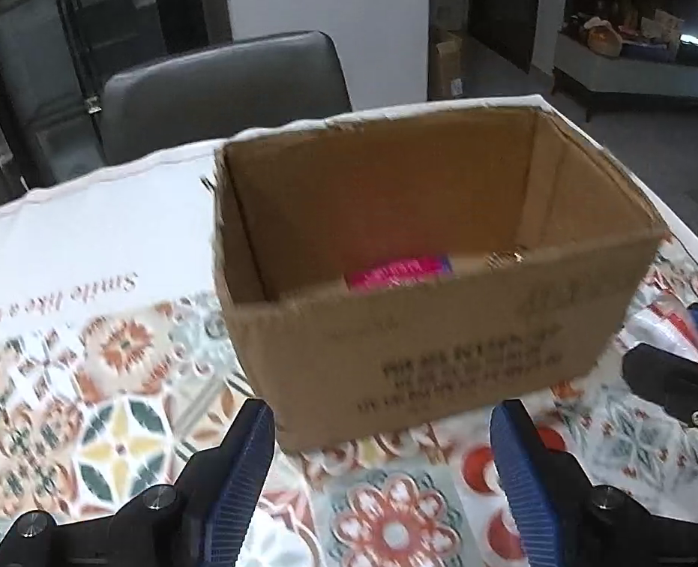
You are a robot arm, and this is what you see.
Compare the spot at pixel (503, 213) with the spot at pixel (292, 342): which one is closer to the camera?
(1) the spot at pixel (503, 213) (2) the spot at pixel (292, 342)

(2) the spot at pixel (292, 342)

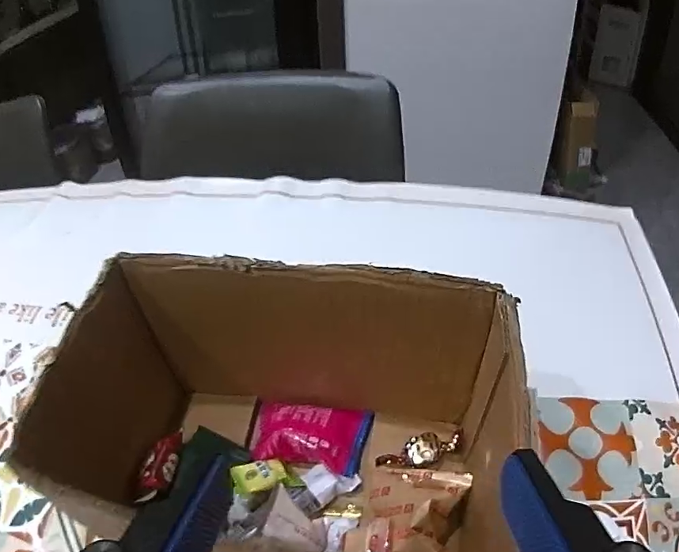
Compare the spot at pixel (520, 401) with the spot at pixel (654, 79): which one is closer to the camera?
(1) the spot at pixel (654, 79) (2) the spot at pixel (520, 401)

(2) the spot at pixel (520, 401)

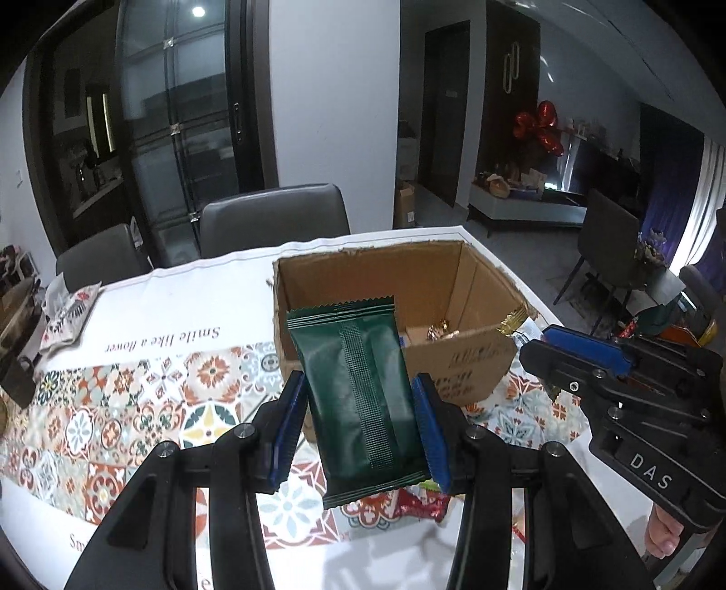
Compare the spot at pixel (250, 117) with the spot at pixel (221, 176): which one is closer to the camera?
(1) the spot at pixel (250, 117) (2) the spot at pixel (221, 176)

(1) the spot at pixel (250, 117)

